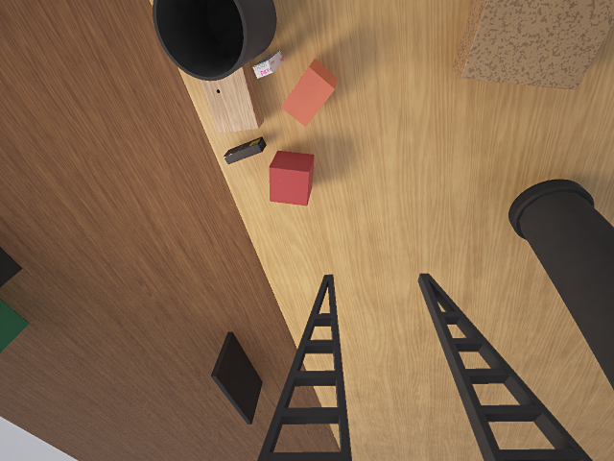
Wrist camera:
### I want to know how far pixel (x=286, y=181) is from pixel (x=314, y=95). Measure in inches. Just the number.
4

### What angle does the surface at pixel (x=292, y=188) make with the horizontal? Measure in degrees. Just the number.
0

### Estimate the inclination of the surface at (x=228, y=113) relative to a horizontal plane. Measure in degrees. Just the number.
0

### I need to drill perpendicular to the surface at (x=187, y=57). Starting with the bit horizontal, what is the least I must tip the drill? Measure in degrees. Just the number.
0

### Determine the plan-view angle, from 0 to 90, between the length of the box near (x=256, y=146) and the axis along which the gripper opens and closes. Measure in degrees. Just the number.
23

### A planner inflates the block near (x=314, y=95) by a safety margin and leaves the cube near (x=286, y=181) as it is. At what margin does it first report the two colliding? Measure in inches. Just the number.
2

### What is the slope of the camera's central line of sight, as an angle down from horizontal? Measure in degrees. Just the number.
51

